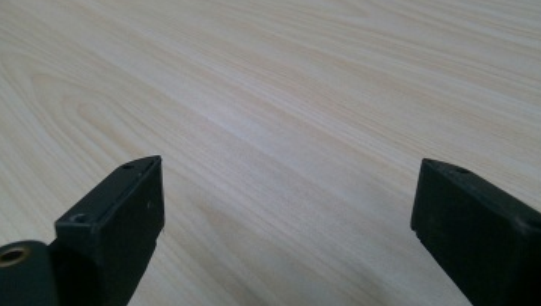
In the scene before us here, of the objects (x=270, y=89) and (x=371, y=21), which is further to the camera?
(x=371, y=21)

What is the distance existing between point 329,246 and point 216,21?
17.1 cm

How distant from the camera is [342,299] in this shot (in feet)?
0.388

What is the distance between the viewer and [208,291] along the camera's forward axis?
0.122m

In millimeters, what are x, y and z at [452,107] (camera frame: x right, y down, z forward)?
(92, -23, 169)

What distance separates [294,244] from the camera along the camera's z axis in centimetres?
13.1

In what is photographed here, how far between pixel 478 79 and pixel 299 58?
0.322 ft

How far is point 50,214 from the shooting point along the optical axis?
0.143 meters

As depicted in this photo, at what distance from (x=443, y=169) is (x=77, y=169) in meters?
0.157

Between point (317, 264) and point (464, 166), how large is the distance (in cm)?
8.0

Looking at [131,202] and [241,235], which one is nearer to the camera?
[131,202]

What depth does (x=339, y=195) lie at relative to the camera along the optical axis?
0.468ft

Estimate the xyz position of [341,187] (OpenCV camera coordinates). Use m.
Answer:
(0.031, 0.015, 0.145)

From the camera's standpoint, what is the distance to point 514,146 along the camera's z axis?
15.3cm

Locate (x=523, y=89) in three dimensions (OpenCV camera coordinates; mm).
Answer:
(131, -33, 174)

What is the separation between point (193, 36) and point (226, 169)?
0.111 metres

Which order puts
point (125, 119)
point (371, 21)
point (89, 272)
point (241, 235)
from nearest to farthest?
point (89, 272) → point (241, 235) → point (125, 119) → point (371, 21)

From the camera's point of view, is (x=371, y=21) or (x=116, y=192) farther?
(x=371, y=21)

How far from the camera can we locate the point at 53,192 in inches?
5.90

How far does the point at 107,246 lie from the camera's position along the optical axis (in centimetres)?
6.4

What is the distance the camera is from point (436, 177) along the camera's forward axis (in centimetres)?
9.0

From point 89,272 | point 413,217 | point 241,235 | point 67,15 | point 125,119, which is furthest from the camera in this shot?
point 67,15

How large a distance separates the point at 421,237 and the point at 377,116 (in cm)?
8.2
